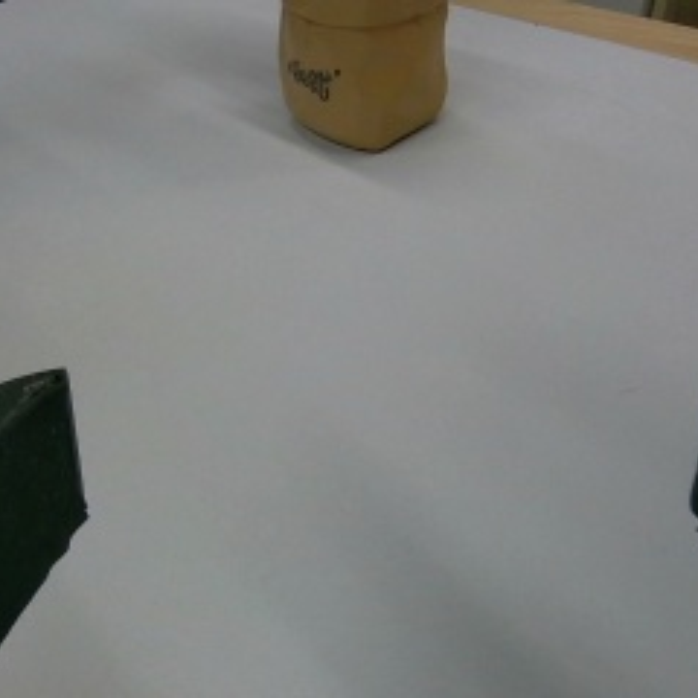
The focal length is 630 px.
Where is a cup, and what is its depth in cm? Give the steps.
Location: (364, 74)
Edge pixels: (280, 77), (446, 77)
Span in pixels = 446 - 280 = 166 px
Physical span ≈ 7.9 cm
Depth = focal length · physical span / span in pixels = 630 · 7.9 / 166 = 30.0 cm
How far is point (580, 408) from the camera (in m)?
0.188
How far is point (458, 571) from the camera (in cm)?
15.7
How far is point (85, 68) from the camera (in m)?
0.417
